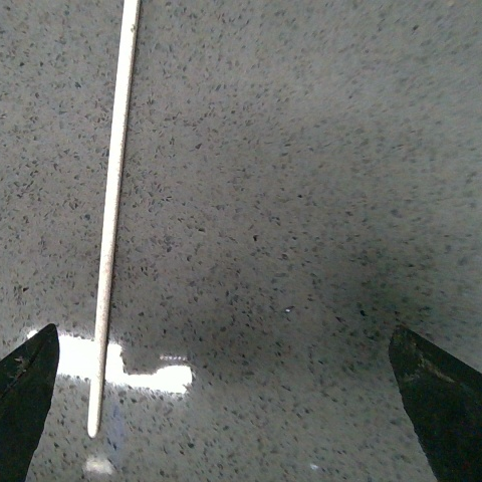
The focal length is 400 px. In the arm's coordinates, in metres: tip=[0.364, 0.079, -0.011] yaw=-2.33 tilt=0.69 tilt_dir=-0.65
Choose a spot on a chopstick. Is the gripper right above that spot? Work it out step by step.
Chopstick: at (113, 217)
Where the gripper would land: (214, 323)
Error right in the image: about -0.049 m
Error up in the image: about 0.050 m
Image right, in the arm's axes = (cos(yaw), sin(yaw)) = (cos(-2.33), sin(-2.33)) = (-0.688, -0.725)
Image up, in the arm's axes = (-sin(yaw), cos(yaw)) = (0.725, -0.688)
Move = error right * image right + error up * image up = -0.049 * (-0.688, -0.725) + 0.050 * (0.725, -0.688) = (0.070, 0.001) m
Goal = tip + move = (0.364, 0.079) + (0.070, 0.001) = (0.434, 0.080) m
Length of the move = sqrt(0.070^2 + 0.001^2) = 0.070 m
Lined up (within 0.02 m)? 0.070 >= 0.02, so no
